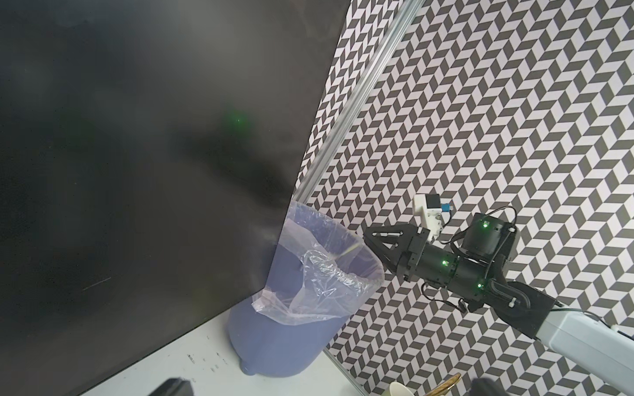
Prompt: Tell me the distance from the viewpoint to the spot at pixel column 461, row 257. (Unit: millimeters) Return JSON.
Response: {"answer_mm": 445}

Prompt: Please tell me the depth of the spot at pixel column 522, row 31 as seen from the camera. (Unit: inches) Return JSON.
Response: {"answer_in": 24.7}

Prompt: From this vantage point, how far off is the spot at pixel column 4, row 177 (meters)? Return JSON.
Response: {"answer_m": 0.126}

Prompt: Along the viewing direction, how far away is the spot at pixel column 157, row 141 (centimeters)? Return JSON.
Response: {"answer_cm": 18.5}

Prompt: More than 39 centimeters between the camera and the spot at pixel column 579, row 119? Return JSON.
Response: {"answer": true}

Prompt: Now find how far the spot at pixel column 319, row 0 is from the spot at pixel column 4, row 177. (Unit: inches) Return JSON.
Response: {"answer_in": 10.2}

